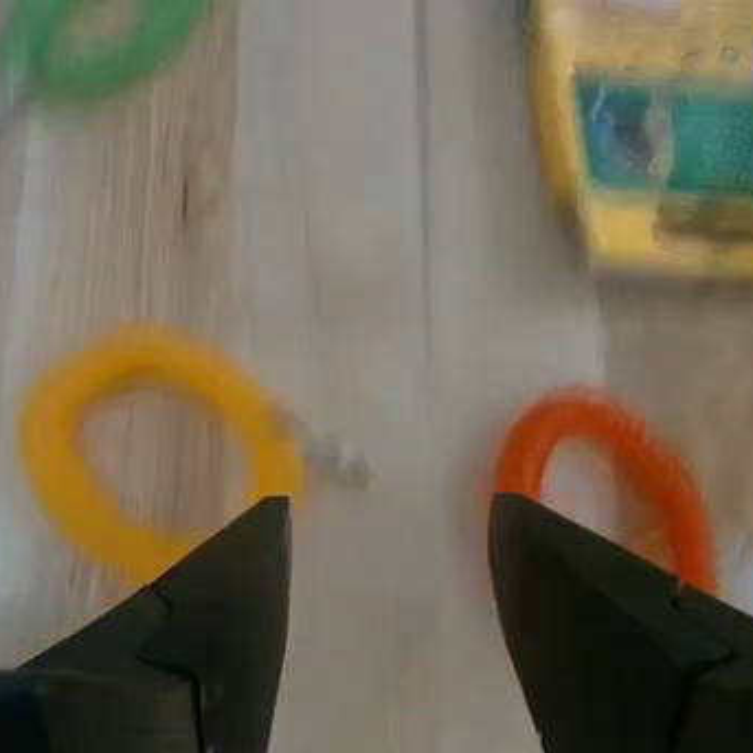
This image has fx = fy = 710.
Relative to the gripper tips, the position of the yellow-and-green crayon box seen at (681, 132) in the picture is higher.
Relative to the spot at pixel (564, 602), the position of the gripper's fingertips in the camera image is higher.
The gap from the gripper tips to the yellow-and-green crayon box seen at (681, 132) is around 129 mm.
